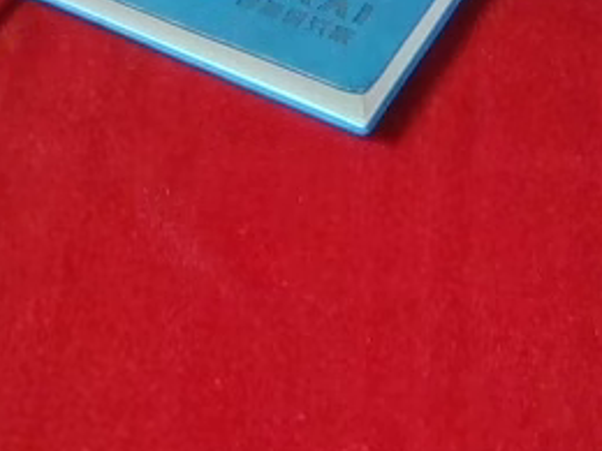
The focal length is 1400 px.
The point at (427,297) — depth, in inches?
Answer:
16.6in
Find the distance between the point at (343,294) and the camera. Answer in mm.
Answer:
426mm
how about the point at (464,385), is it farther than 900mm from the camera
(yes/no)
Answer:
no
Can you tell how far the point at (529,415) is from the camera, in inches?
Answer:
15.5in
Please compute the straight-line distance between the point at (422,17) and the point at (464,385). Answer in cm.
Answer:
12.7cm
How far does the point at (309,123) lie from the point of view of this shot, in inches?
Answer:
18.3in
